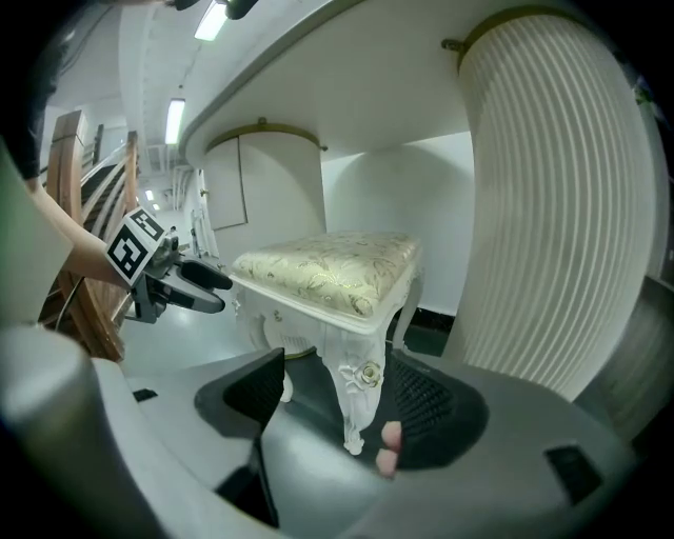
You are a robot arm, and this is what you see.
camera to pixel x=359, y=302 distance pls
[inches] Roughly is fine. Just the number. 4
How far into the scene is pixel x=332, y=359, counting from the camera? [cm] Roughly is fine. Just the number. 14
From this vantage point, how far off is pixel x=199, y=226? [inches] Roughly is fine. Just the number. 123
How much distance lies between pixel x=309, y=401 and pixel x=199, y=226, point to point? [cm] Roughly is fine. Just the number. 457
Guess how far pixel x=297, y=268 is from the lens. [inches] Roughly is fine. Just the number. 6
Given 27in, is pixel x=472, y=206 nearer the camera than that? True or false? true
